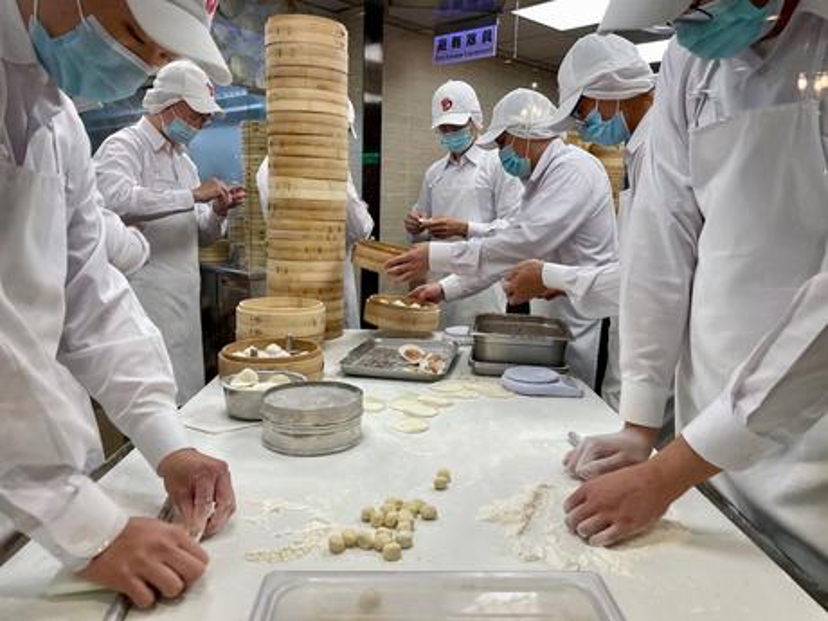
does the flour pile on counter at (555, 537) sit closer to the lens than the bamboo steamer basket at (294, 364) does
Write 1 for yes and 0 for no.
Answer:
1
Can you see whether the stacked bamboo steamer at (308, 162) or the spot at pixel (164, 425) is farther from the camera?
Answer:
The stacked bamboo steamer at (308, 162).
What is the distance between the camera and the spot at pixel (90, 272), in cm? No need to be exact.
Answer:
Estimated at 154 centimeters.
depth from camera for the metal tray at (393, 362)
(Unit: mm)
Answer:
It's 2283 millimeters away.
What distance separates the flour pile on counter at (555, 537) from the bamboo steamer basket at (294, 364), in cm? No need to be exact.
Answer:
~79 centimeters
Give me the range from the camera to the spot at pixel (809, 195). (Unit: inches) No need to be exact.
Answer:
About 56 inches.
